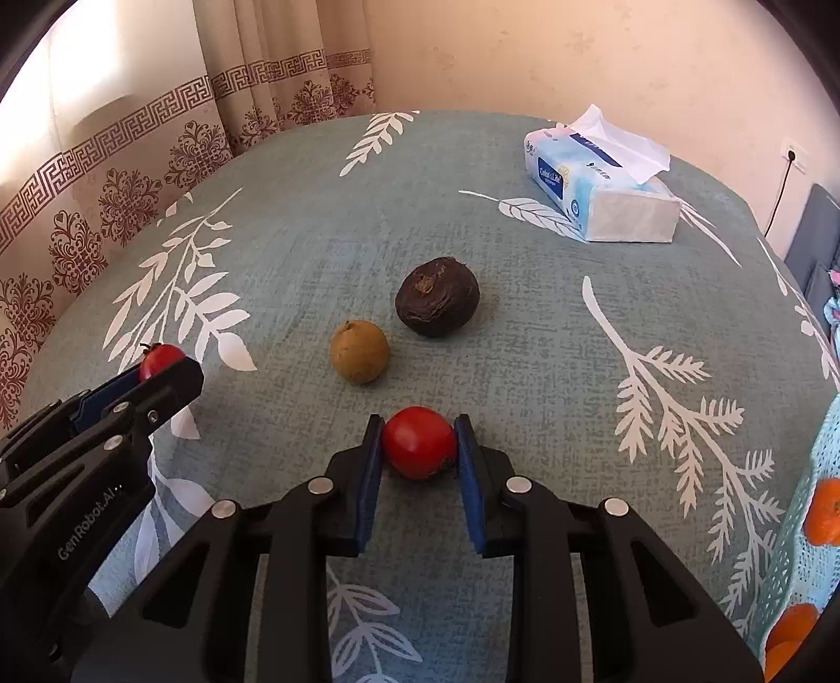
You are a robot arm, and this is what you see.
the small brown fruit at [360, 352] - width:
2.6 centimetres.
the dark fruit at [436, 300] - width:
3.9 centimetres.
the dark fruit at [436, 300] distance from the small brown fruit at [360, 352]:
4.1 centimetres.
depth to the dark fruit at [436, 300]:
14.5 centimetres.
